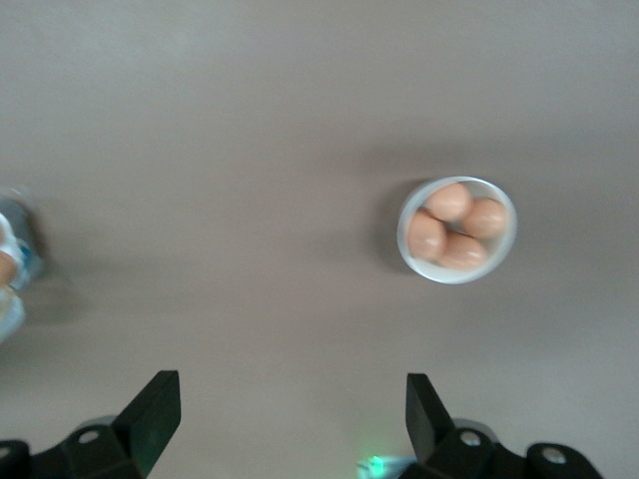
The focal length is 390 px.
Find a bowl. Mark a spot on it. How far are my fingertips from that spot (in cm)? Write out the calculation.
Where the fingertips would meet: pixel (296, 381), depth: about 16.4 cm
Bowl: pixel (497, 246), depth: about 41.9 cm
Forward = object depth - fingertip depth = 41.9 - 16.4 = 25.5 cm
Right of the fingertips: about 20.2 cm
Down from the fingertips: about -5.3 cm
Total distance = sqrt(forward^2 + right^2 + down^2) = sqrt(25.5^2 + 20.2^2 + (-5.3)^2) = 33.0 cm
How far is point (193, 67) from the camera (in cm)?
37.5
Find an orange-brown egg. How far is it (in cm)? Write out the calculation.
Position in the image: (464, 253)
Edge pixels: (446, 248), (485, 261)
Apparent size = sqrt((485 - 446)^2 + (261 - 248)^2) = 41 px
Real size: about 4.5 cm
Distance from the camera = focal length * real size / apparent size = 390 * 4.5 / 41 = 42.8 cm
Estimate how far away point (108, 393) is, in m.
0.523
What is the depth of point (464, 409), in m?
0.566
